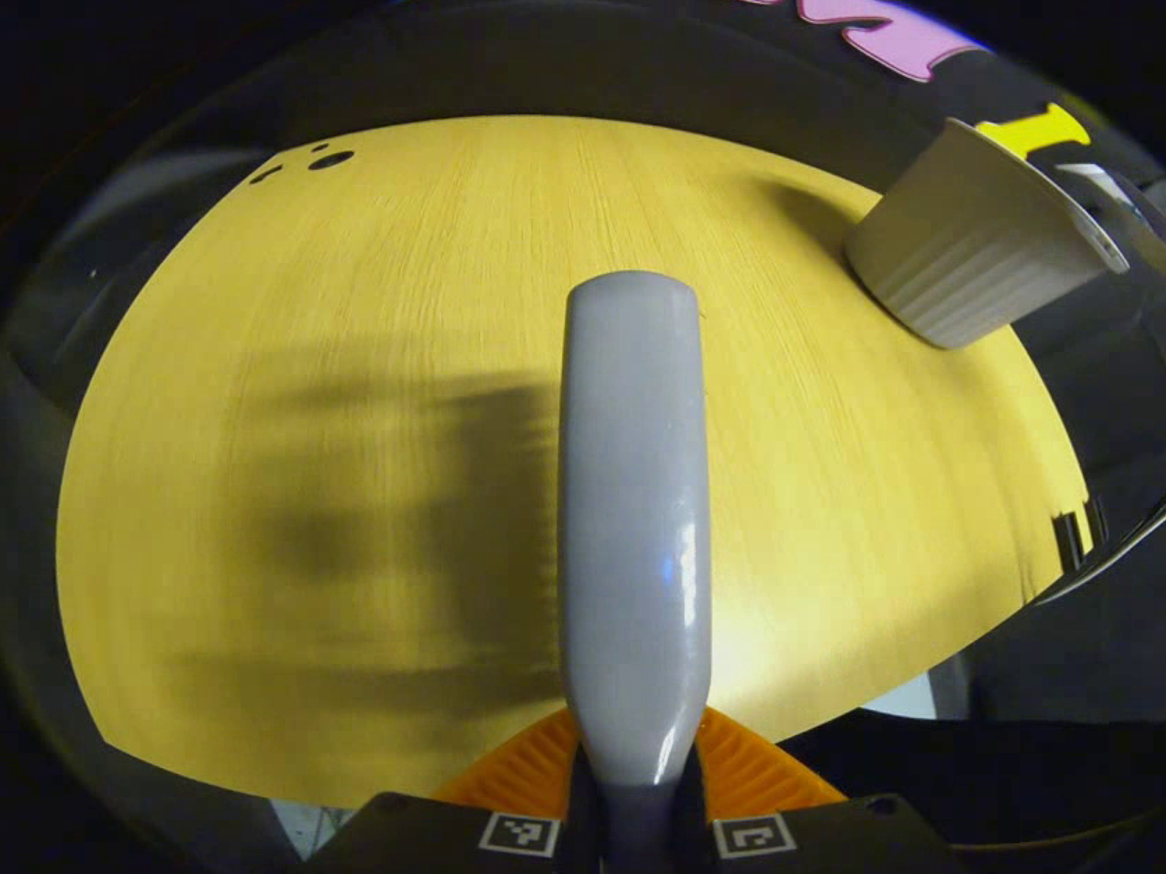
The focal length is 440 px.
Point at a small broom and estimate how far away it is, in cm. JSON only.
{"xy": [635, 525], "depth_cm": 8.8}
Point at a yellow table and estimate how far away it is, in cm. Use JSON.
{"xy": [336, 414], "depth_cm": 16.4}
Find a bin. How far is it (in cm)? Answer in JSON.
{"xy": [969, 247], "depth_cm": 18.7}
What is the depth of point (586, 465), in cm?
9.0
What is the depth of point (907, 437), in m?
0.250
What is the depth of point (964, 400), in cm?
28.6
